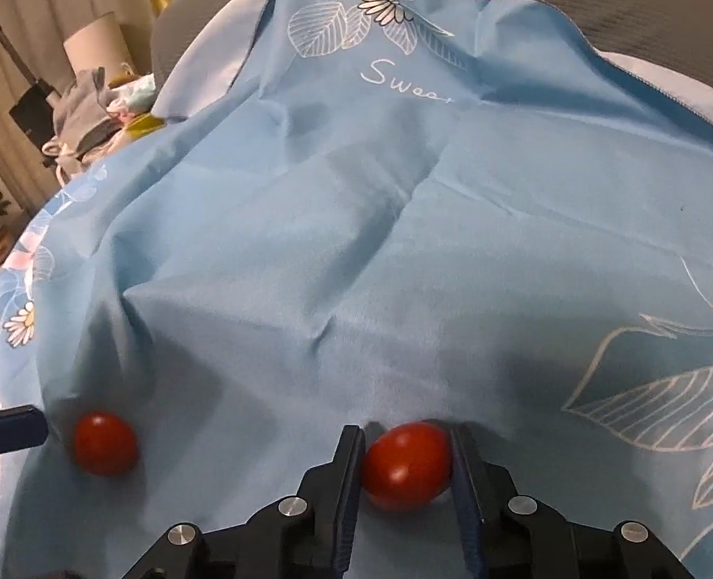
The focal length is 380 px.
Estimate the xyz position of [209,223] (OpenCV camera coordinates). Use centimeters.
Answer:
(-8.5, -3.9, 20.2)

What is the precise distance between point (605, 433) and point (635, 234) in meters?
0.121

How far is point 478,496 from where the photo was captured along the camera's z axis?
0.074 metres

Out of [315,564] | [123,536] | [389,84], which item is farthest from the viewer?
[389,84]

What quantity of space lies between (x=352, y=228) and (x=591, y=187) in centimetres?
14.8

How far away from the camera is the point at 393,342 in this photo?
0.381 ft

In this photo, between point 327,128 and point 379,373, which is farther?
point 327,128

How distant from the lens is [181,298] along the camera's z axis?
14.7cm

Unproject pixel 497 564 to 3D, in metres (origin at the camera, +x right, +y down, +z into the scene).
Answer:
(0.027, 0.054, 0.056)

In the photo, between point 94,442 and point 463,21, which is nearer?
point 94,442

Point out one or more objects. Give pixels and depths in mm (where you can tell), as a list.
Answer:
- oval tomato (406, 464): 96 mm
- lamp (98, 44)
- cloth (408, 225): 172 mm

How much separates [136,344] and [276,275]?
0.080 meters

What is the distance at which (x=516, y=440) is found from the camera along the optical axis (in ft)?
0.332

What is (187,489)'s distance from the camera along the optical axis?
123mm

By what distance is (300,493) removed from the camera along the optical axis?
8.2 centimetres

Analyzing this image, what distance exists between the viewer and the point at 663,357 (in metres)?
0.089

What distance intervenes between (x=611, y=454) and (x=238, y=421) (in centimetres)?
13.6

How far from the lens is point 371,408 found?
0.119m
